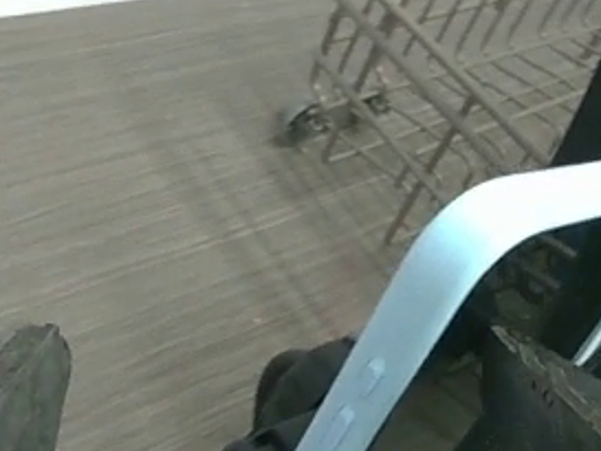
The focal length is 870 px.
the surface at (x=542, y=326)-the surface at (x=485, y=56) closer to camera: The surface at (x=542, y=326)
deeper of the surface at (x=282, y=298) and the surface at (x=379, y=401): The surface at (x=282, y=298)
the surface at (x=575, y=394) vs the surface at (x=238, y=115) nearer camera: The surface at (x=575, y=394)
